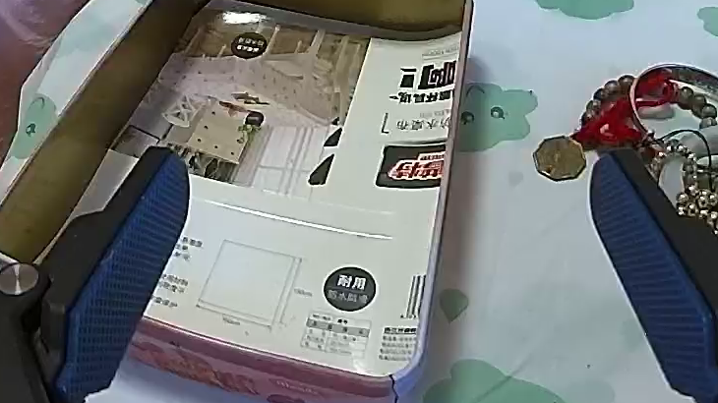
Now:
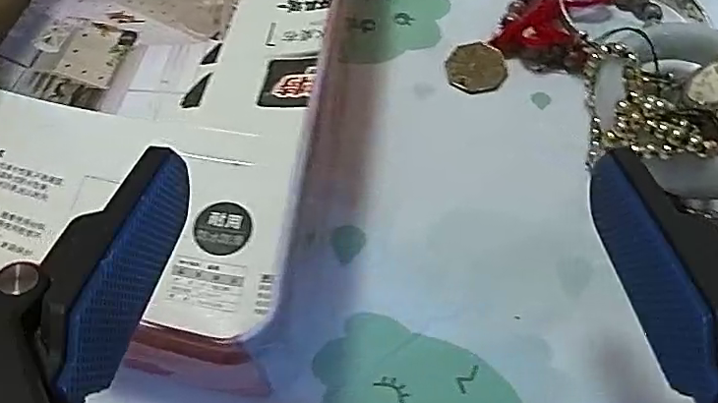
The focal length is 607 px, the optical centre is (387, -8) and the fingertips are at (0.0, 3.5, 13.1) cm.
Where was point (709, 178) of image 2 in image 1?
out of view
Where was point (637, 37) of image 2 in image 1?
[696, 138]
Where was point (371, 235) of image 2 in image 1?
[473, 297]
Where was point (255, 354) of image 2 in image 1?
[376, 391]
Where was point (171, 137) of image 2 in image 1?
[298, 210]
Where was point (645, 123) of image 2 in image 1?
[699, 212]
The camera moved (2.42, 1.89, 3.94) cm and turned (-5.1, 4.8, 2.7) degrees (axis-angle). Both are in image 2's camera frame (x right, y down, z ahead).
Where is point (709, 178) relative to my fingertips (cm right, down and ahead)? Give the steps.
Same point in image 1: out of view, so can't triangulate
Depth by eye ≈ 15.7 cm
Right of the camera ≈ 9.6 cm
Down from the camera ≈ 5.6 cm
From the fingertips = (right, down, depth) - fingertips = (9.6, 5.6, 15.7) - (0.0, 3.5, 13.1) = (9.6, 2.1, 2.6) cm
Between the fingers? no
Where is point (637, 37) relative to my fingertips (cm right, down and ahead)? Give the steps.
Same point in image 1: (696, 138)
Lens distortion: too large to triangulate
Depth by eye ≈ 20.0 cm
Right of the camera ≈ 8.8 cm
Down from the camera ≈ 1.6 cm
From the fingertips = (right, down, depth) - fingertips = (8.8, 1.6, 20.0) - (0.0, 3.5, 13.1) = (8.8, -1.9, 6.9) cm
Between the fingers? no
